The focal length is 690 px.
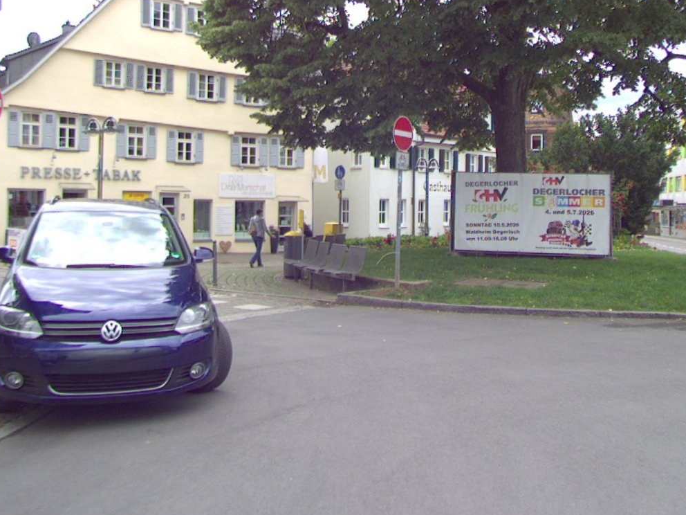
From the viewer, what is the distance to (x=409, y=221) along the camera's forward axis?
34.3 m

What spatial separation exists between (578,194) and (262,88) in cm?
740

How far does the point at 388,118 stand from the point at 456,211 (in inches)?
132

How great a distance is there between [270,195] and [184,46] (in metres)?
6.98

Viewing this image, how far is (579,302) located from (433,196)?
25.6m

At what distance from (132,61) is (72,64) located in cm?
221

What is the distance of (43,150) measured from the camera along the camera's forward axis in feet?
80.7

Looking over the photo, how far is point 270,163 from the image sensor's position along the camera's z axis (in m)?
29.4

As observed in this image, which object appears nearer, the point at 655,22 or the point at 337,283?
the point at 655,22

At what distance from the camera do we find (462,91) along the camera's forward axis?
2004 centimetres

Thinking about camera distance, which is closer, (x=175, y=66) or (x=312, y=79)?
(x=312, y=79)

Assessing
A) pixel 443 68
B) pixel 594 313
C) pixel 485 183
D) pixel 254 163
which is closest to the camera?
pixel 594 313

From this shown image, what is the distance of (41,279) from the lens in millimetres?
5047

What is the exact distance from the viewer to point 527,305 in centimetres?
1034

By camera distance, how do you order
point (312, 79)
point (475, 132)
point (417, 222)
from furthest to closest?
1. point (417, 222)
2. point (475, 132)
3. point (312, 79)

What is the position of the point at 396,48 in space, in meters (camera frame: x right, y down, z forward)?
(1.08, -4.04, 13.55)

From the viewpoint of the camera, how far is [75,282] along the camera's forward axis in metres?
5.10

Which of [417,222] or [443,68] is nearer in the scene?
[443,68]

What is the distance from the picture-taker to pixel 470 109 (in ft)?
67.9

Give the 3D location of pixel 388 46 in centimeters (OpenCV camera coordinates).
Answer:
(92, -404, 1339)

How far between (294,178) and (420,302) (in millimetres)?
19810

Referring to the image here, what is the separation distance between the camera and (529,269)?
1344 centimetres

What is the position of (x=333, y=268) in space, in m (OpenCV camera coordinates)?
(-0.18, 0.20, 12.76)
